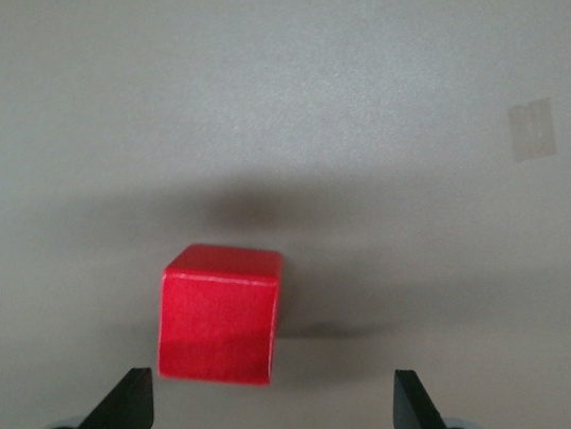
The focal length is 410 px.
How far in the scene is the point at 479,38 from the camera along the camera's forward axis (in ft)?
0.664

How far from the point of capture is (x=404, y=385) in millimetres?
133

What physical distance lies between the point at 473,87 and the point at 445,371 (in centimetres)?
15.6

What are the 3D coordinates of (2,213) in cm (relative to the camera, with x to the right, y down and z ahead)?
(-14.6, 0.0, 21.5)

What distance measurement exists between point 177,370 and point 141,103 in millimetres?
129

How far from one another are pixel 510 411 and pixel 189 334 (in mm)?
194

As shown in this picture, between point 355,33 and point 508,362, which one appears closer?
point 355,33

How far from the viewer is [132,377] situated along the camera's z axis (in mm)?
140

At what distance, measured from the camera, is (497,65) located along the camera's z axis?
20.4cm

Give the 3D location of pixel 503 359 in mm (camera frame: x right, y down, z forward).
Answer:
(126, 84, 228)

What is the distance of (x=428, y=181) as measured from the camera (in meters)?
0.213

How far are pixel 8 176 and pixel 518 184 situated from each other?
265mm

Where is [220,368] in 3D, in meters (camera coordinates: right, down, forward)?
(-0.029, 0.068, 0.180)

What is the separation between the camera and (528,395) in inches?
9.12

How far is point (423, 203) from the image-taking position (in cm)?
21.5

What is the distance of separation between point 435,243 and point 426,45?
4.00 inches

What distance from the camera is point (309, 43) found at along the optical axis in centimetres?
20.3

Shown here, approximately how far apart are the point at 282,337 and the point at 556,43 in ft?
0.686

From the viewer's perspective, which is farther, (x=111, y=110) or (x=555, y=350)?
(x=555, y=350)

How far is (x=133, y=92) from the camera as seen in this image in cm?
20.6

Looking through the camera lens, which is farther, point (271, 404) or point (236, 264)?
point (271, 404)
